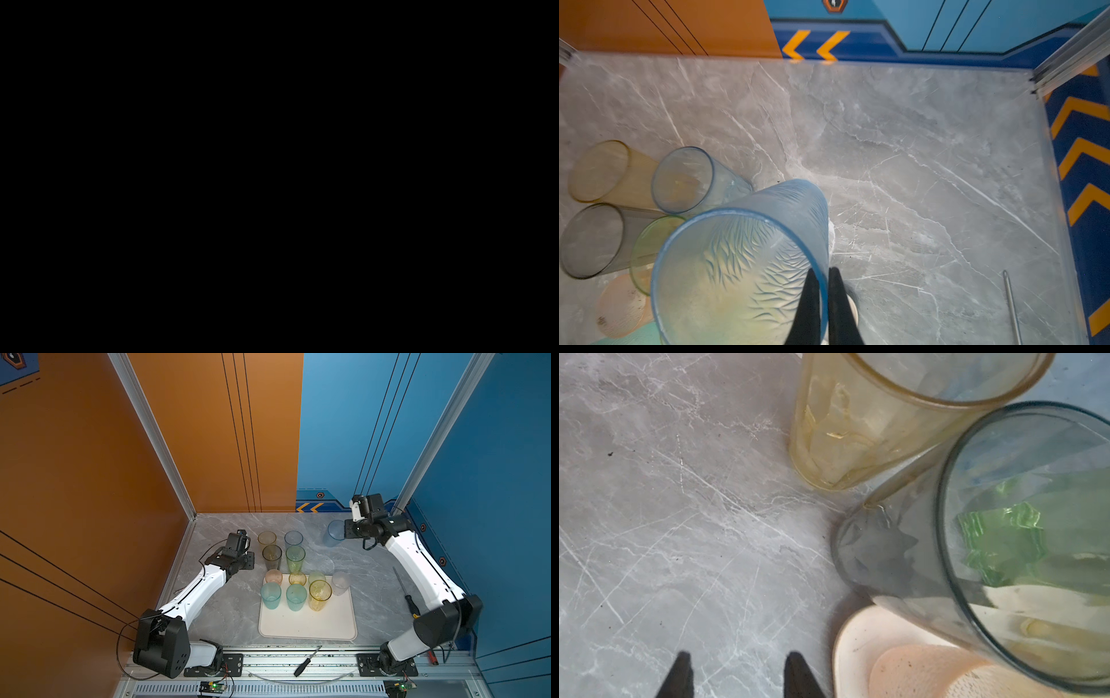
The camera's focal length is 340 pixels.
camera-nearest of the point at [1062, 673] and the point at [1060, 492]:
The point at [1062, 673]
distance from camera to the point at [1056, 561]:
7.1 inches
depth reading for the point at [838, 624]:
9.8 inches
sensor-to-point at [571, 615] distance:
7.6 inches
camera range to the point at [857, 497]:
10.3 inches
